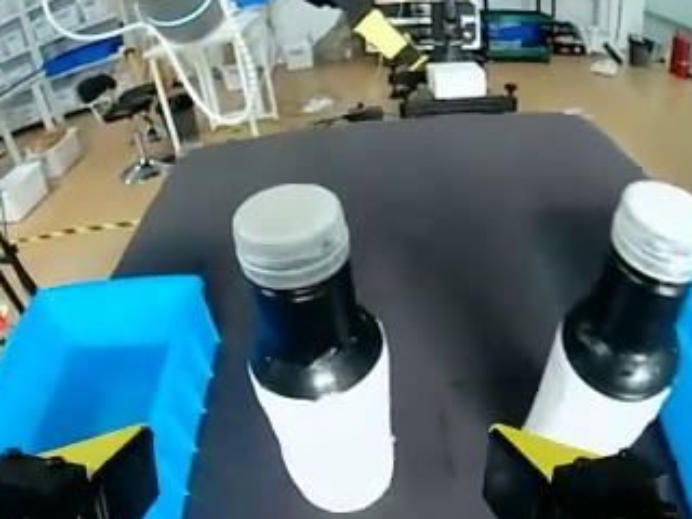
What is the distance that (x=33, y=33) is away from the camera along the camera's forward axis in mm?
3307

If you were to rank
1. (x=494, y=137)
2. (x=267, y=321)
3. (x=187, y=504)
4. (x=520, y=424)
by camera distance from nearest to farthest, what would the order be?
(x=267, y=321) → (x=187, y=504) → (x=520, y=424) → (x=494, y=137)

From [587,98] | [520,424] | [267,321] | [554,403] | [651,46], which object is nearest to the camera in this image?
[267,321]

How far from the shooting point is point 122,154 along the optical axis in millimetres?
2730

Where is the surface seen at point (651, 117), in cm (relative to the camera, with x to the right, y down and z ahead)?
(204.8, -96.5, 246.2)

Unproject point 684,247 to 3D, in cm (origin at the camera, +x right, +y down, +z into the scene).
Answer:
(11.6, -0.5, 12.5)

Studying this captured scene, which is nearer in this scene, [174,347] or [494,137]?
[174,347]

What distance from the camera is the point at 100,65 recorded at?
3.569 m

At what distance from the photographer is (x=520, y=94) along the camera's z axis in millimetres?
2862

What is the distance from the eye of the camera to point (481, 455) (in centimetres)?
27.3

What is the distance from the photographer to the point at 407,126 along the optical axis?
0.682 metres

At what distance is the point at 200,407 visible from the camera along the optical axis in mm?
312

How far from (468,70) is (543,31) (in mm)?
1946

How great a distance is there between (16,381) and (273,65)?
3.957 m

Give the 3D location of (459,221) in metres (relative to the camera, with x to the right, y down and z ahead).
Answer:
(0.121, -0.041, 0.478)

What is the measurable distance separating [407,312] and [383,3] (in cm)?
352.4

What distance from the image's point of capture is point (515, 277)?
40.3 centimetres

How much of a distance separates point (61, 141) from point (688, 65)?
5236 mm

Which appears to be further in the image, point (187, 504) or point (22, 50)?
point (22, 50)

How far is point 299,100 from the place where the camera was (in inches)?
122.19

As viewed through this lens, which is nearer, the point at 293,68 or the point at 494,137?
the point at 494,137

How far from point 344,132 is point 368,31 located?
33.3 centimetres

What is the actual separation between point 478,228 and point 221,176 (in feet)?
1.178
